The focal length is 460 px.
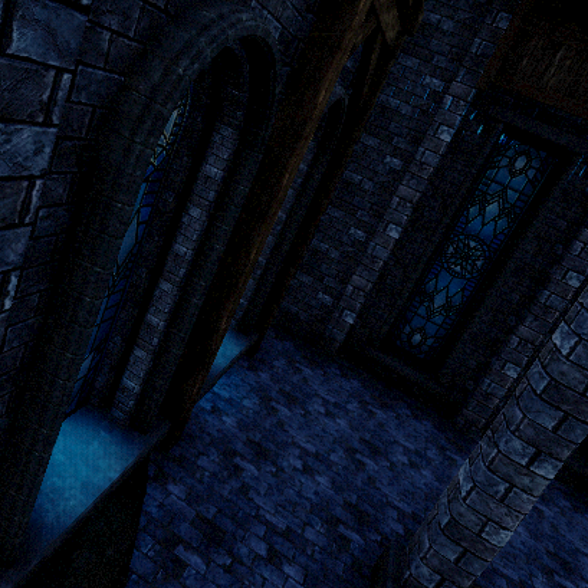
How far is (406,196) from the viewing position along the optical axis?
8.50 meters

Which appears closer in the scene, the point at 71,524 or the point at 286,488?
the point at 71,524

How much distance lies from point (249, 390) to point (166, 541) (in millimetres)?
2982

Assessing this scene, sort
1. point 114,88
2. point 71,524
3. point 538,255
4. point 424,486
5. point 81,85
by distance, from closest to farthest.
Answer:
point 81,85
point 114,88
point 71,524
point 424,486
point 538,255

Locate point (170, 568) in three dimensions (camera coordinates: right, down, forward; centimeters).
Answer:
(-120, 259, 465)

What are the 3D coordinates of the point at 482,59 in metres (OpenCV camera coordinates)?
(3.15, -3.96, 7.57)

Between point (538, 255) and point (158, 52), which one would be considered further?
point (538, 255)

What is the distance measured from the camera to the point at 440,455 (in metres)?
8.49

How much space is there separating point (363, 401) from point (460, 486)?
417cm

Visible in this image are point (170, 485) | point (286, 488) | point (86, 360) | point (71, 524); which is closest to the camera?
point (71, 524)

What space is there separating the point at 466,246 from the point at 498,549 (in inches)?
221

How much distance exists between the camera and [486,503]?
4.50 metres

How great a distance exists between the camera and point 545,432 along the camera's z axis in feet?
13.7

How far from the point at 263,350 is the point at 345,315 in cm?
182

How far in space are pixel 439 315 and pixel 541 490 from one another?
5.32 metres

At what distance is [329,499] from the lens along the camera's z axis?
638cm

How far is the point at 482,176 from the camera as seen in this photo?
854cm

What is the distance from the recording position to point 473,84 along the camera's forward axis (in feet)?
25.3

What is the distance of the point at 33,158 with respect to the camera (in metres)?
1.87

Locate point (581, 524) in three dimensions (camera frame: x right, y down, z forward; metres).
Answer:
(4.78, 3.78, 8.58)

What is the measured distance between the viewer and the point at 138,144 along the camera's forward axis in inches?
88.0

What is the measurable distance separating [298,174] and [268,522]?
4.52 m

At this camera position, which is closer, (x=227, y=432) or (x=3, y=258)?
(x=3, y=258)
